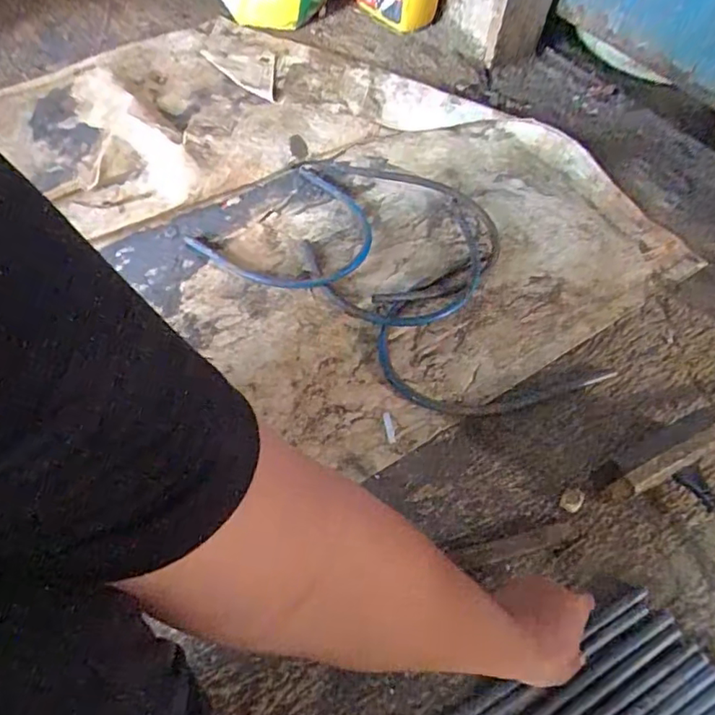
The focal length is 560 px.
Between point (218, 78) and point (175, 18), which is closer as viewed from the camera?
point (218, 78)

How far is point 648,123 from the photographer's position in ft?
3.402

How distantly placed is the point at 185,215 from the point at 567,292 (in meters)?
0.553

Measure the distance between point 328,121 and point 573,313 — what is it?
0.498 metres

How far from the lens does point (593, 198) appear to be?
874 mm

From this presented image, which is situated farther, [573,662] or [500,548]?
[500,548]

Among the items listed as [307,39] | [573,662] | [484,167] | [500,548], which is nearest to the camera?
[573,662]

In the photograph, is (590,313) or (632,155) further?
(632,155)

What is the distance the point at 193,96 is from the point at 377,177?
1.218 ft

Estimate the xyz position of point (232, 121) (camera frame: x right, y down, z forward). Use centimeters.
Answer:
(-20.1, -38.0, 90.1)

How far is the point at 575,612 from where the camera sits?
1.524ft

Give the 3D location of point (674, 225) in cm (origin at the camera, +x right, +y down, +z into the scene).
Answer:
(50.1, -20.9, 88.5)

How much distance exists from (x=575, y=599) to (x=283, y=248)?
565mm

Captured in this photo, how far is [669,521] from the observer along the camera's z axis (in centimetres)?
59.2

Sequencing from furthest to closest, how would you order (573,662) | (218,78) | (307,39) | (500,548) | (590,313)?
(307,39), (218,78), (590,313), (500,548), (573,662)

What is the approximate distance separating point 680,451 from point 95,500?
563mm

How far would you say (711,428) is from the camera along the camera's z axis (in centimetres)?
59.9

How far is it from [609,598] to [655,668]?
6.6 cm

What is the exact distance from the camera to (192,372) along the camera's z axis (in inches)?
8.68

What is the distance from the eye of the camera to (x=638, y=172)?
1.073m

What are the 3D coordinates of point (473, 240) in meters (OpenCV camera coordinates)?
(0.169, -0.170, 0.817)

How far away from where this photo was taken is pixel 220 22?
1114 mm

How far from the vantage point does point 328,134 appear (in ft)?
2.972
